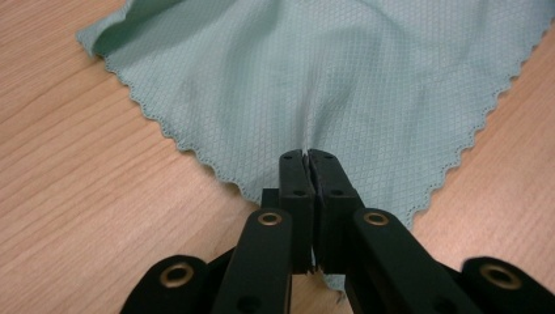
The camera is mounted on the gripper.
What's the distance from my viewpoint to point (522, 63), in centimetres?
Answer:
15.4
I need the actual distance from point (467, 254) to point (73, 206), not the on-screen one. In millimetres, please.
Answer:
168
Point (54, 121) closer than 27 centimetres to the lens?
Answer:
Yes
